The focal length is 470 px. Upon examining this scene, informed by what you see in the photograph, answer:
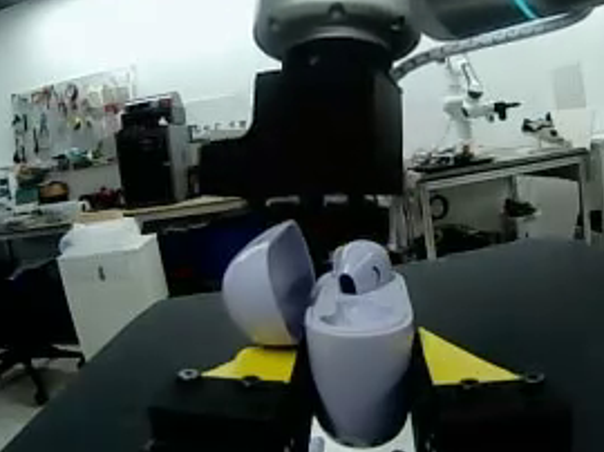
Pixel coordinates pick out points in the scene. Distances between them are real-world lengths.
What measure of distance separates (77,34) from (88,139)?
83.0 centimetres

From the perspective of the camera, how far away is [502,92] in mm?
2917

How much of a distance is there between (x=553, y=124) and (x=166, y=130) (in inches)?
88.59

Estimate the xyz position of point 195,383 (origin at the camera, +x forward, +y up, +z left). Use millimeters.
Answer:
(95, -34, 23)

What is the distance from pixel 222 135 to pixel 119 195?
0.850 meters

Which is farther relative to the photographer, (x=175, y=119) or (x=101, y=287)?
(x=175, y=119)

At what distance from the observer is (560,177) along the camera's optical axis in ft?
7.976

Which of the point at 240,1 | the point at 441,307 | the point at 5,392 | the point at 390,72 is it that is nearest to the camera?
the point at 390,72

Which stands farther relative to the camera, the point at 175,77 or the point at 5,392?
the point at 175,77

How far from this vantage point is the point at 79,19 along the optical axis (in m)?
3.122

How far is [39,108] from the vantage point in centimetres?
322.6

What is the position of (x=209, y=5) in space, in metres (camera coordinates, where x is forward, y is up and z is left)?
(3.032, 1.519, 0.696)

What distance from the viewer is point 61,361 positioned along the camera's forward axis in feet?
7.869

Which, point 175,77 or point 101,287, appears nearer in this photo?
point 101,287

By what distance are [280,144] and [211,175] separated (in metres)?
0.049

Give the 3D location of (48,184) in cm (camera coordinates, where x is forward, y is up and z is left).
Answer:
(320.8, 24.3, 193.4)

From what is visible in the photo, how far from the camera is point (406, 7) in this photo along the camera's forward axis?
0.218 meters

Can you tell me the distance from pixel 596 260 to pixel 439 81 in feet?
8.663

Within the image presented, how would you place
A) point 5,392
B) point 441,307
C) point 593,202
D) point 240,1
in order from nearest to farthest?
point 441,307 → point 5,392 → point 593,202 → point 240,1

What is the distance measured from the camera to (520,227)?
9.412ft

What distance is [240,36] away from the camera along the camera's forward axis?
3.038 m

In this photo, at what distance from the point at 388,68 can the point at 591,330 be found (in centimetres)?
32.5

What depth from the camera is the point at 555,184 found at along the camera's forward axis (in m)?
2.683
